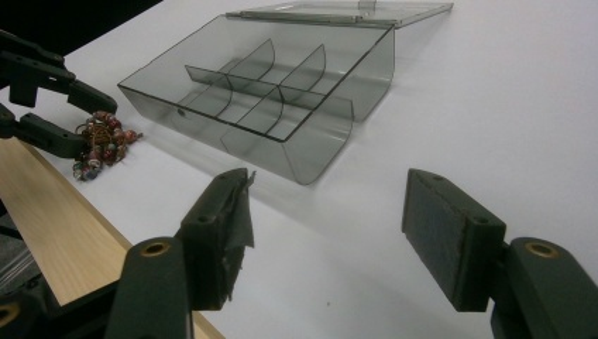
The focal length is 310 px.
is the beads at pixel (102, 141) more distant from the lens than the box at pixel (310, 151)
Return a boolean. True
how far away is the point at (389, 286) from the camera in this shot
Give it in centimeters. Approx. 14.1 cm.
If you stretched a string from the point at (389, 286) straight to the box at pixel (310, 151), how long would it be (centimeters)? Approx. 8.1 cm.
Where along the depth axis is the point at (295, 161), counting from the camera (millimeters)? Approx. 168 mm.
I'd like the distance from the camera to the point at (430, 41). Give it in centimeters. Approx. 26.6 cm.
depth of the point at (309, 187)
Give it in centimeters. Approx. 19.0 cm.
